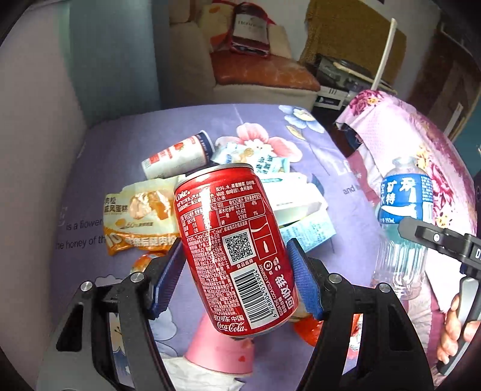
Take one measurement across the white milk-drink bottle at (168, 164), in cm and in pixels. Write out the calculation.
Actual size ~ 11.2 cm
Opposite edges: (145, 176), (212, 143)
Size in pixels = sqrt((212 - 145)**2 + (176 - 143)**2) = 75 px
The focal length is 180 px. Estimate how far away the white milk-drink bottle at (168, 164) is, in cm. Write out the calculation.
Distance = focal length * actual size / size in pixels = 180 * 11.2 / 75 = 26.9 cm
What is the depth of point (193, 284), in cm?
20.9
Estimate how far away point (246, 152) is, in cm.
28.6
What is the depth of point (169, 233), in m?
0.220
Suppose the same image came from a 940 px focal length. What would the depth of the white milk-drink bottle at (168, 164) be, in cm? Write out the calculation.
Distance = focal length * actual size / size in pixels = 940 * 11.2 / 75 = 140.4 cm
